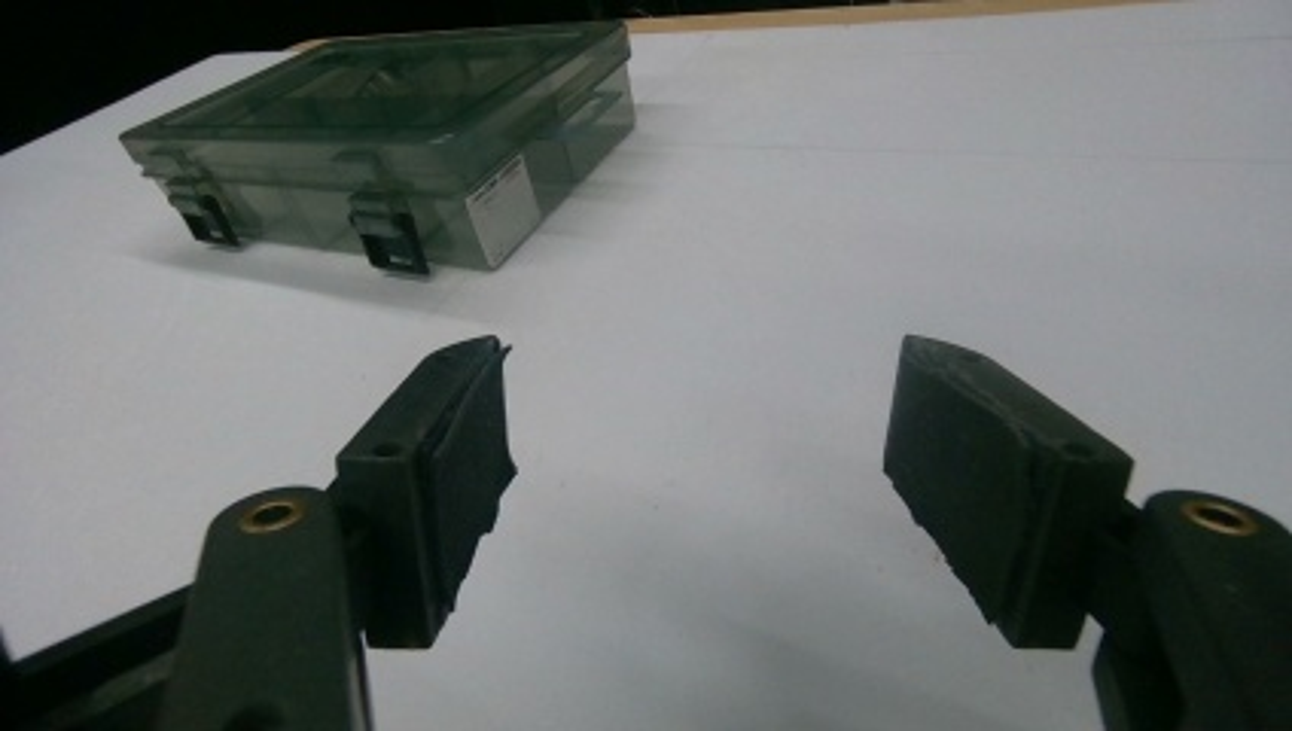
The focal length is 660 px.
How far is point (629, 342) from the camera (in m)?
0.202
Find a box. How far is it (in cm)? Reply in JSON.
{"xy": [397, 147], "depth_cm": 21.6}
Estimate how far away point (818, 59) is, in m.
0.343
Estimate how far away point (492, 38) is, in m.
0.323
